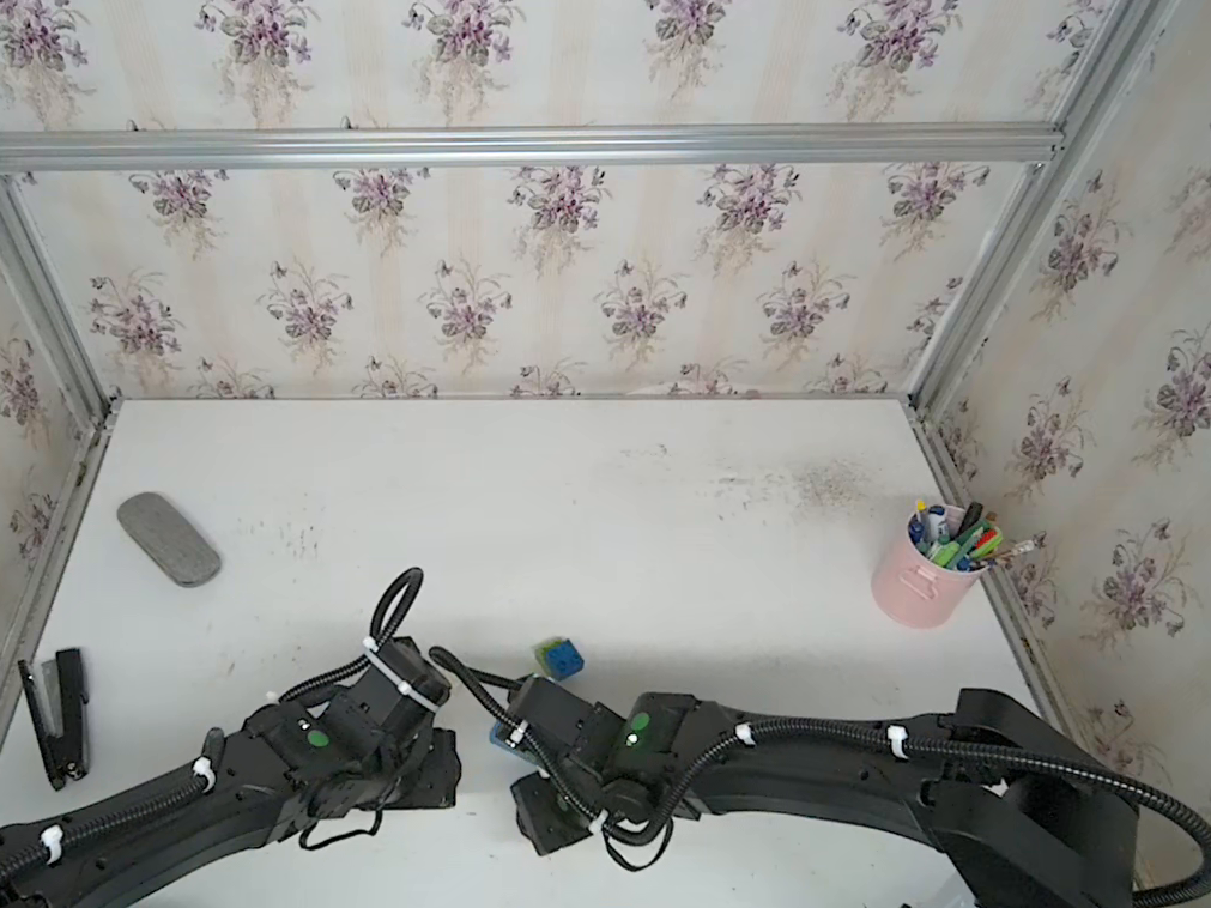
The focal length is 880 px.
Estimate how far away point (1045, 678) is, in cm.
100.8
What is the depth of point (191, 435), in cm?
122.0
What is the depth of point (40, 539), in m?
1.116
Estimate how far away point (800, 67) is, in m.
0.934
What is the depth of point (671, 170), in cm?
102.2
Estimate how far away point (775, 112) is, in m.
0.970
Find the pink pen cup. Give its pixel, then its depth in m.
(912, 587), 0.945 m
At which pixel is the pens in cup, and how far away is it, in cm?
(940, 533), 96.3 cm
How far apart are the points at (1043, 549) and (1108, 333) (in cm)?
25.8
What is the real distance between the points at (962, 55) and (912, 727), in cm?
76.6
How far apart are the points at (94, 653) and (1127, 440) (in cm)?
112.8
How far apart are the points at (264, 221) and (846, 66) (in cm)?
67.5
